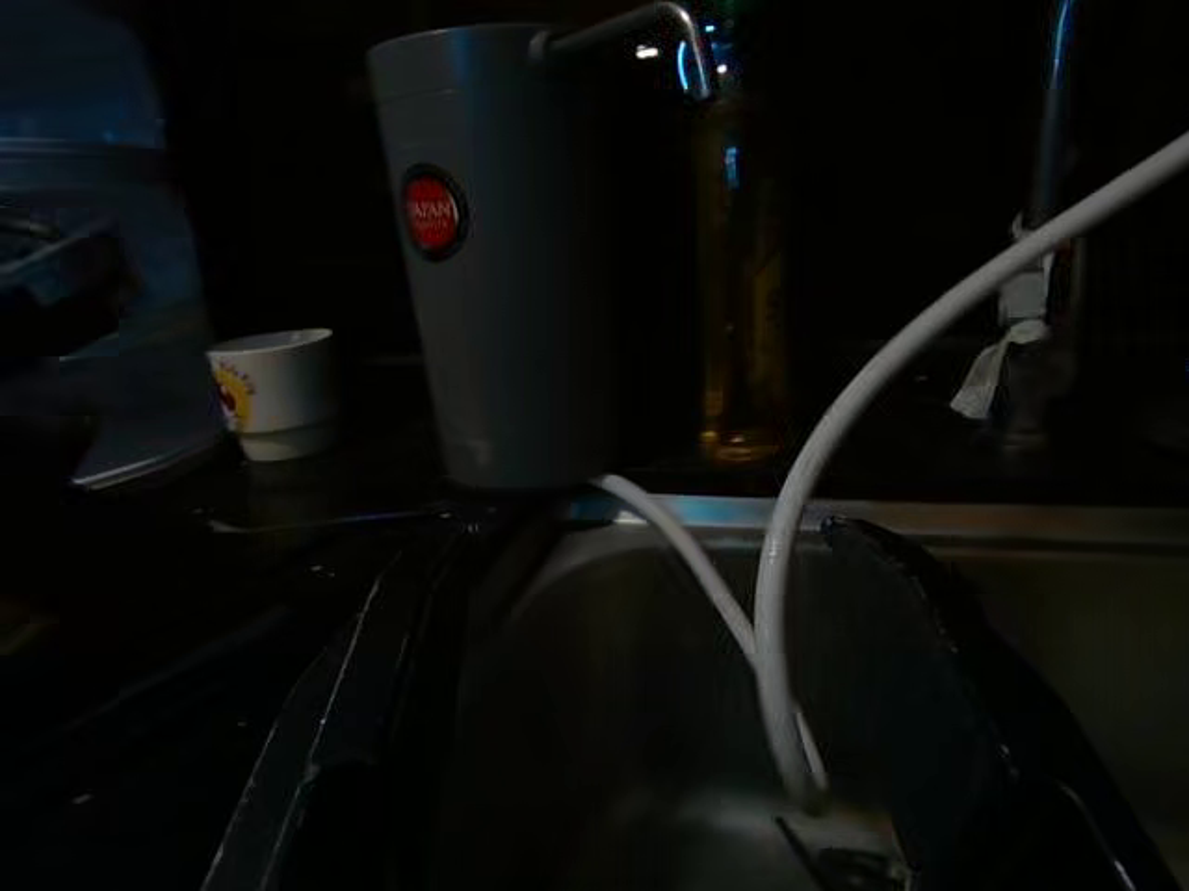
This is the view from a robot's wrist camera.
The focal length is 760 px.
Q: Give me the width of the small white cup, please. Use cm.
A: 7
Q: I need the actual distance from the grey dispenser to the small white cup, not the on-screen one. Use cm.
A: 21
